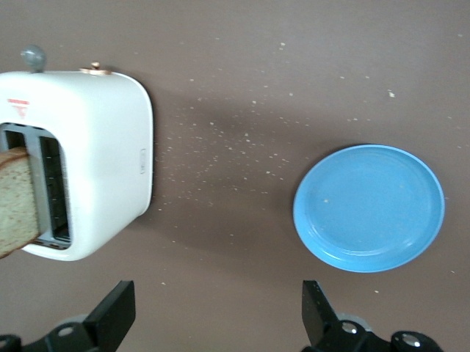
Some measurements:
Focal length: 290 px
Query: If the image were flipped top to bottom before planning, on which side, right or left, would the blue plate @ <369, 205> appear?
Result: right
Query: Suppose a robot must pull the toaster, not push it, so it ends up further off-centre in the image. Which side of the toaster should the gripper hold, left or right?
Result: left
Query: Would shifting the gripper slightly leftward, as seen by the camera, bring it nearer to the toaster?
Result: yes
